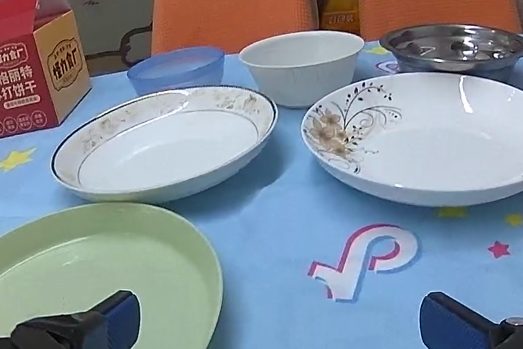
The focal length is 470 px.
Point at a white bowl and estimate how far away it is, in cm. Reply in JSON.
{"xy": [312, 74], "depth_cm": 38.5}
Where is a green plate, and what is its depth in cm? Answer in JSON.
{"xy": [63, 262], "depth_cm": 26.3}
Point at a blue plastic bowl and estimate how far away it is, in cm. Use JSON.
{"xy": [176, 76], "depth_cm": 41.7}
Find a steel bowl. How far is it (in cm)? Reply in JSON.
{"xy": [435, 40], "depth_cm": 45.5}
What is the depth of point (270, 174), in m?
0.33
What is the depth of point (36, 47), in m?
0.43
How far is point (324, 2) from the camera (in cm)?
127.4
